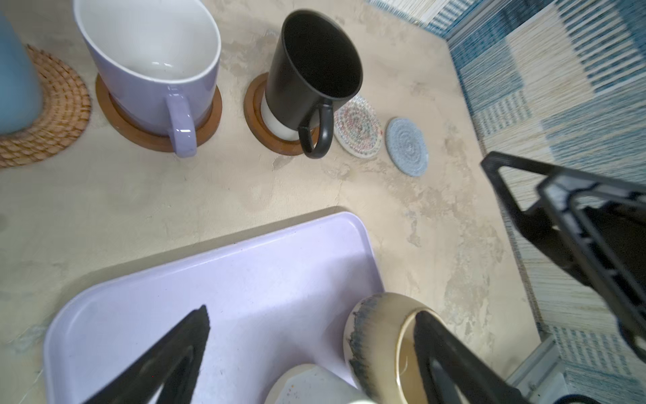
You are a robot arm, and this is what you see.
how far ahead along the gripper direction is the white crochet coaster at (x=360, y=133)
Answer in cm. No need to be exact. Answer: 30
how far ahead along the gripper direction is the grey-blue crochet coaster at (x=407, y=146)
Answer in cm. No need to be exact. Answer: 34
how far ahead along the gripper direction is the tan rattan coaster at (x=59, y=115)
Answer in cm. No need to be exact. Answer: 14
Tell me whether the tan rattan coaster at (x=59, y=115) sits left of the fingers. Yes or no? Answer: Yes
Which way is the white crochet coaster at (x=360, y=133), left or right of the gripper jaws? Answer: right
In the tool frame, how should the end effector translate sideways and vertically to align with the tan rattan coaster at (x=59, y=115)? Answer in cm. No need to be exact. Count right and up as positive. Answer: -21, +6
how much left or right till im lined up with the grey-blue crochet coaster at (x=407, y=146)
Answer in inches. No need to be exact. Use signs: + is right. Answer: +7
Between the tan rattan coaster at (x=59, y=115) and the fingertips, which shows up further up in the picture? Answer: The tan rattan coaster at (x=59, y=115)
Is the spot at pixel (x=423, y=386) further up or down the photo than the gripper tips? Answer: Down
